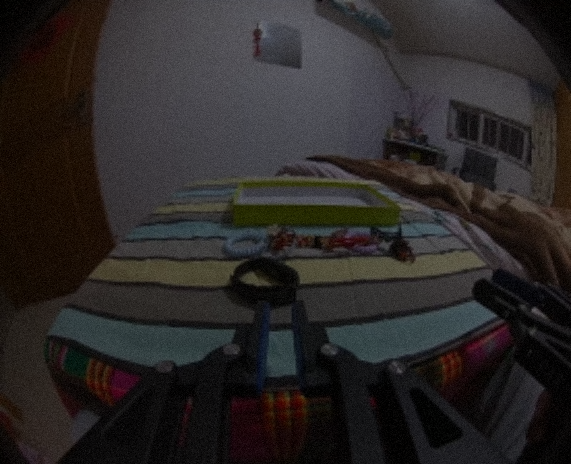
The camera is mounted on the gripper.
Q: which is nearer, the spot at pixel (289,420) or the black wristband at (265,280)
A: spot at pixel (289,420)
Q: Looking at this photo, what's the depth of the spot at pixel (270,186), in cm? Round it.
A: 45
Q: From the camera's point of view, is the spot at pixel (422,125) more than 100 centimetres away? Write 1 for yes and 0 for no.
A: 1
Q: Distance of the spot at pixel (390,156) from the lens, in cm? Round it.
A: 225
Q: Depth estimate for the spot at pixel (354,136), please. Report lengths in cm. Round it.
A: 192
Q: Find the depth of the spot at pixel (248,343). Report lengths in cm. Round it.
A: 8
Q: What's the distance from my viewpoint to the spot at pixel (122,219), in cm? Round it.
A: 112
